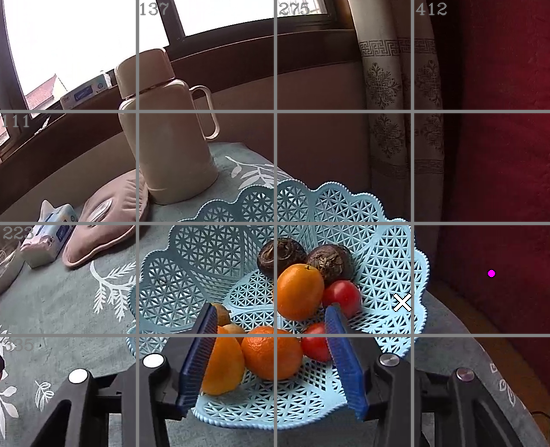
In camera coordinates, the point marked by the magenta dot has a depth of 70 cm.
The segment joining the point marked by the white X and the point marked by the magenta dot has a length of 88 cm.
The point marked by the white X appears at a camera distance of 16 cm.
